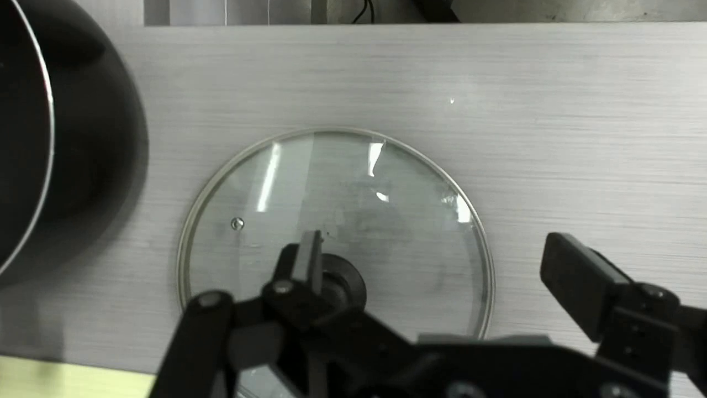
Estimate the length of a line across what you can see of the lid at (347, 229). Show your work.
Actual size ≈ 24.2 cm
Edge pixels: (193, 206), (488, 250)
Size in pixels = √((488 − 193)² + (250 − 206)²) = 298 px
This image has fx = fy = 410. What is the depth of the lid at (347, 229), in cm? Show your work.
Distance from the camera = focal length × actual size / size in pixels = 410 × 24.2 / 298 = 33.3 cm
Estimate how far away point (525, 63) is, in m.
0.299
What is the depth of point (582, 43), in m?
0.293
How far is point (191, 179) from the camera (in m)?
0.339
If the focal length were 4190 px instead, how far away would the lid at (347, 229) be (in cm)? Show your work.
Distance from the camera = focal length × actual size / size in pixels = 4190 × 24.2 / 298 = 340.3 cm
